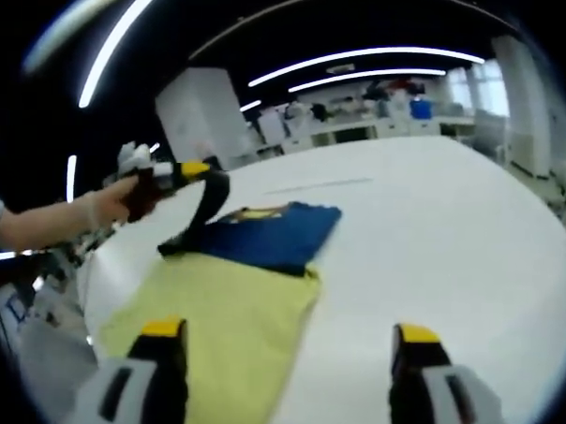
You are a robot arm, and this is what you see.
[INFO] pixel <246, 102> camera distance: 508.0 cm
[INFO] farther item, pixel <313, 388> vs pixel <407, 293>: pixel <407, 293>
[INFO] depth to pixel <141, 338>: 6.1 cm
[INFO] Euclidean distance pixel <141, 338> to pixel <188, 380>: 12.0 cm
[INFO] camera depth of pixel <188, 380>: 12.0 cm
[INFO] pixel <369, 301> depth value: 16.2 cm
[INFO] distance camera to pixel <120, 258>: 54.0 cm
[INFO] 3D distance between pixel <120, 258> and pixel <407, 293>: 83.8 cm
